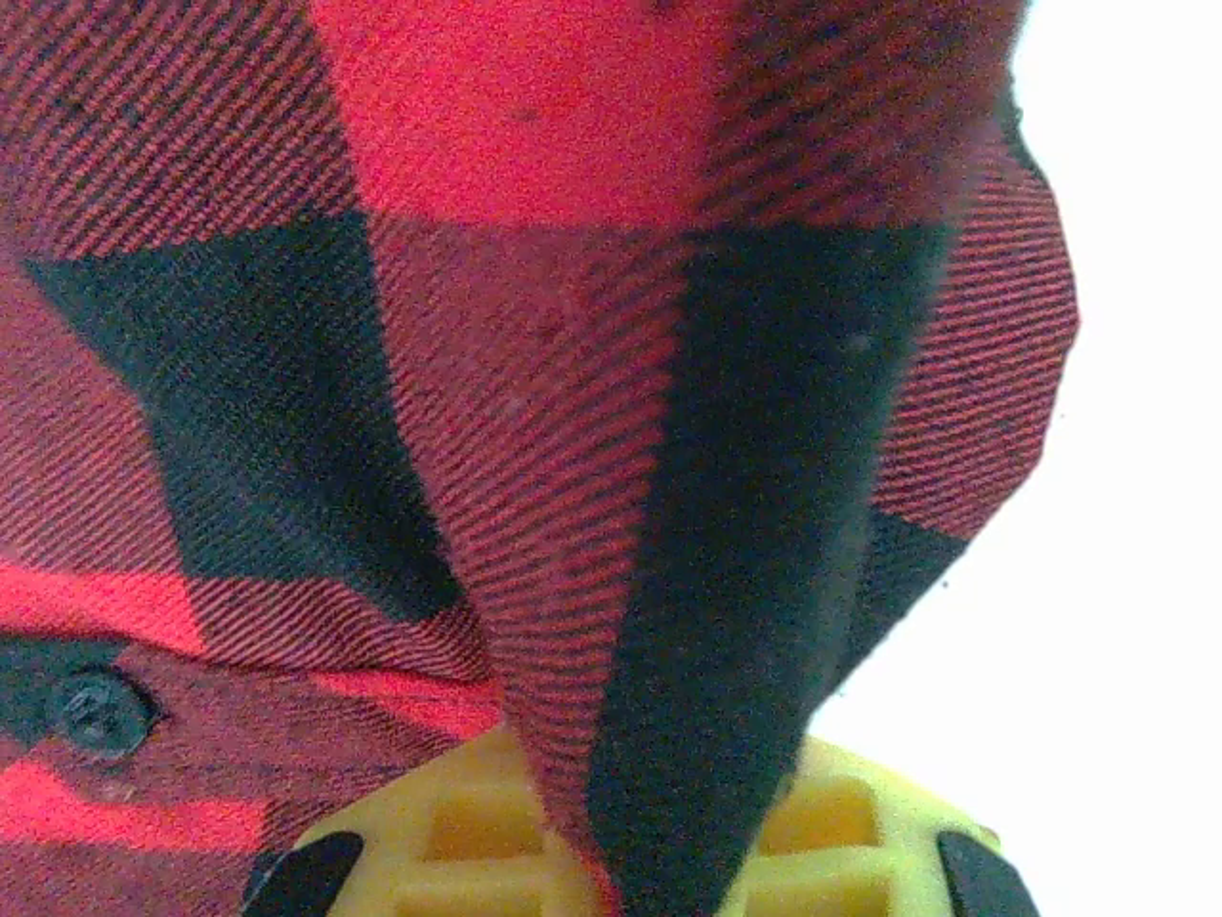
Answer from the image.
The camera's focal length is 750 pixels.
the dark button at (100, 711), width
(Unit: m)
0.014 m
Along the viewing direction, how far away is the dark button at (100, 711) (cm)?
9.9 cm
